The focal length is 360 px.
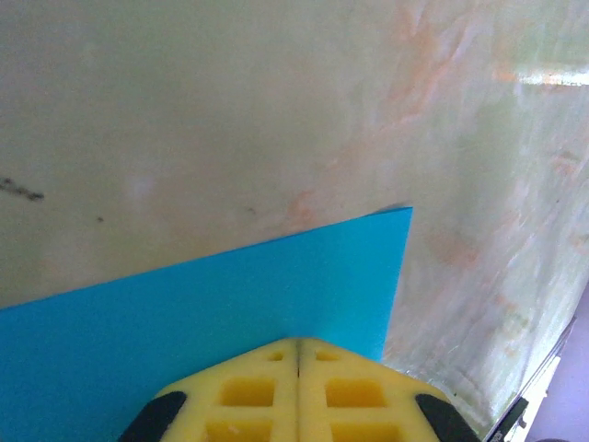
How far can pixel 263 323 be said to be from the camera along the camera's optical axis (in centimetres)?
8.2

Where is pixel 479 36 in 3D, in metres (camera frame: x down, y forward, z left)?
(-0.052, 0.102, -0.053)

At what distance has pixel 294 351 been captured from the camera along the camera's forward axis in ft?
0.27

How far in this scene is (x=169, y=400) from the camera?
0.204ft

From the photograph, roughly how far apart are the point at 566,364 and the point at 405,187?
0.70 meters

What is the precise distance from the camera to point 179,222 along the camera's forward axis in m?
0.06

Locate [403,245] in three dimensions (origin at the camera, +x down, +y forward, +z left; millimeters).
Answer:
(8, 113, -34)

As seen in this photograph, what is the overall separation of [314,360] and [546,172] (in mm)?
182

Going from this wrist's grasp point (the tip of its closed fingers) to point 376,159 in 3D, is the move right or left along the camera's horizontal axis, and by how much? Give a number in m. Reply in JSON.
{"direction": "right", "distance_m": 0.019}

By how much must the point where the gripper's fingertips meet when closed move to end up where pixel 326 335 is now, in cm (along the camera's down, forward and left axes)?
(0.2, 0.5, -0.8)

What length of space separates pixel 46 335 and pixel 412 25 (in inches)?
3.67

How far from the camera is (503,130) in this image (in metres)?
0.14

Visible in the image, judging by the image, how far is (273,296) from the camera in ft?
0.27

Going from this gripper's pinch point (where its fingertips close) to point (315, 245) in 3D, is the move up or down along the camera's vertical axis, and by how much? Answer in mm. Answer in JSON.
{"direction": "up", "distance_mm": 24}

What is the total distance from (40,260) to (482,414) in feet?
1.23

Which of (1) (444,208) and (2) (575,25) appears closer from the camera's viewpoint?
(1) (444,208)

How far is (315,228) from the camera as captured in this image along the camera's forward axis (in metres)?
0.08

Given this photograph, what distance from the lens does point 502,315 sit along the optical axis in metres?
0.23

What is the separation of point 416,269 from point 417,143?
1.88 inches

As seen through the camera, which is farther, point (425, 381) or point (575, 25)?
point (425, 381)

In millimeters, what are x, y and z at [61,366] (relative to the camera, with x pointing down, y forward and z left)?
(23, 55, 36)

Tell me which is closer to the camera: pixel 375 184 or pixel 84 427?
pixel 84 427

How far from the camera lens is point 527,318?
297 mm

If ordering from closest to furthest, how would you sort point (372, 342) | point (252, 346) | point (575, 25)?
point (252, 346) < point (372, 342) < point (575, 25)

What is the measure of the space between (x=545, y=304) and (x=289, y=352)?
34.7 centimetres

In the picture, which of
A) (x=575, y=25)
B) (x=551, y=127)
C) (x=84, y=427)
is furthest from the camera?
(x=551, y=127)

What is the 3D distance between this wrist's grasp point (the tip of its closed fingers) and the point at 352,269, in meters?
0.02
